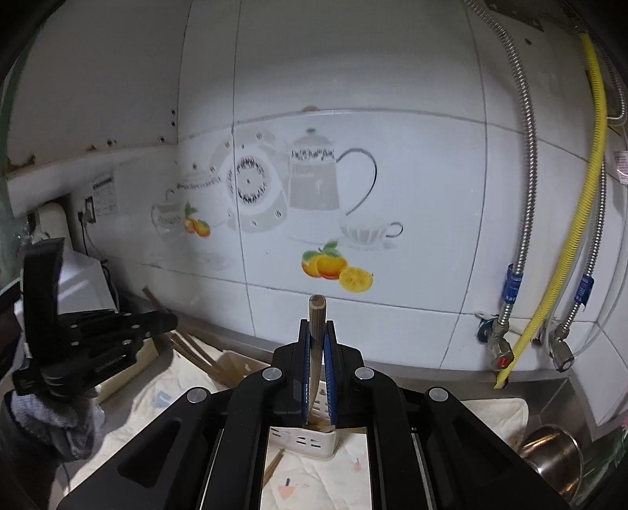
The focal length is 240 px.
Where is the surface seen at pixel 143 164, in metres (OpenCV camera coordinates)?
(-0.342, -0.206, 0.364)

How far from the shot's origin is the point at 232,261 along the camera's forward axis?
37.6cm

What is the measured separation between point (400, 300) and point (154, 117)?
1.520 ft

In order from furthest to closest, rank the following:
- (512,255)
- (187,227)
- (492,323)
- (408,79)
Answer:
(187,227) → (492,323) → (512,255) → (408,79)

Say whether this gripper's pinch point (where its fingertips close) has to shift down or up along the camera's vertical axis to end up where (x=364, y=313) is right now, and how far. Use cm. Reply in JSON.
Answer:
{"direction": "down", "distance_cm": 3.0}

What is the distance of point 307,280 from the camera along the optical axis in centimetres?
34.4

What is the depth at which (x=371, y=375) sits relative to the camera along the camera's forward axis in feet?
0.249

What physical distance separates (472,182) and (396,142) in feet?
0.330

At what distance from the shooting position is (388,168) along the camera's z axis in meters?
0.251

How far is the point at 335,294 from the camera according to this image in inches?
13.32

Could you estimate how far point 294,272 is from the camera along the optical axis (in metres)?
0.346

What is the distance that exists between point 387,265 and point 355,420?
0.252m

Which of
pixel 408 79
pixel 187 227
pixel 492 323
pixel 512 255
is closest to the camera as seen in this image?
pixel 408 79

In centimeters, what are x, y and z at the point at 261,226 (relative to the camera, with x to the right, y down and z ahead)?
(-7.4, -5.6, 33.4)

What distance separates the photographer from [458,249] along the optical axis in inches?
10.15

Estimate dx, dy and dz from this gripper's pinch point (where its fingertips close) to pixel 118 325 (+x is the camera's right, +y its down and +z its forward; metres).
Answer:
(-0.190, 0.021, 0.042)

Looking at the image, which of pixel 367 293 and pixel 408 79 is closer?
pixel 408 79

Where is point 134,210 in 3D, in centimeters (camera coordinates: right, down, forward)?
(-40.3, -12.7, 42.1)

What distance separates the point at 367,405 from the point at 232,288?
0.368 m

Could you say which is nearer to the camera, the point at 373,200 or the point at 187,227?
the point at 373,200

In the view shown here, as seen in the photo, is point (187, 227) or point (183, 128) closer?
point (183, 128)

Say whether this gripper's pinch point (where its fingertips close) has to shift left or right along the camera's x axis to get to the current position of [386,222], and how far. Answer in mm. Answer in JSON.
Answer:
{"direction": "right", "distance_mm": 86}

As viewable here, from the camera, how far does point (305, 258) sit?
331 mm

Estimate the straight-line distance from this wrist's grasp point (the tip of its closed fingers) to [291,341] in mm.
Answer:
292

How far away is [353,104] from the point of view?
0.233m

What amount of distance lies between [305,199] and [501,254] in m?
0.265

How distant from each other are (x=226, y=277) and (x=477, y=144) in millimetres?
419
